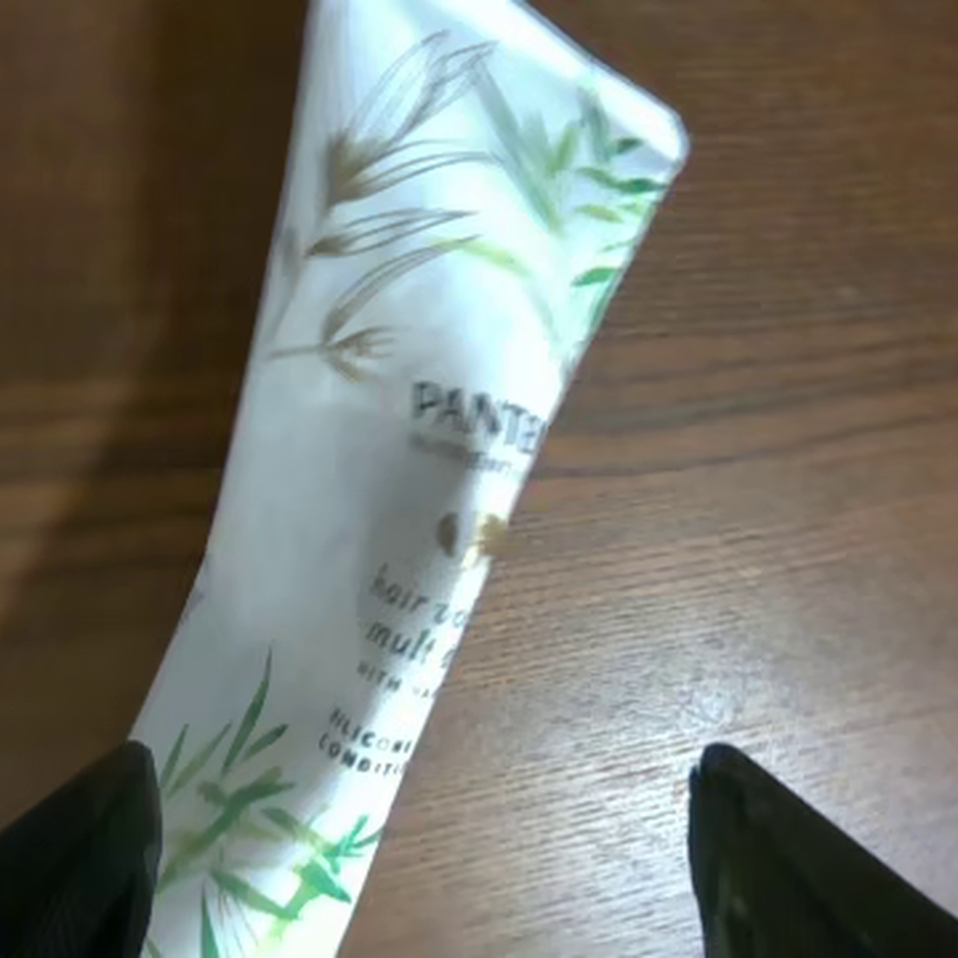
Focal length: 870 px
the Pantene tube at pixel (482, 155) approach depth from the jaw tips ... 75 millimeters.
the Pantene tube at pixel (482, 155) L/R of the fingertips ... Right.
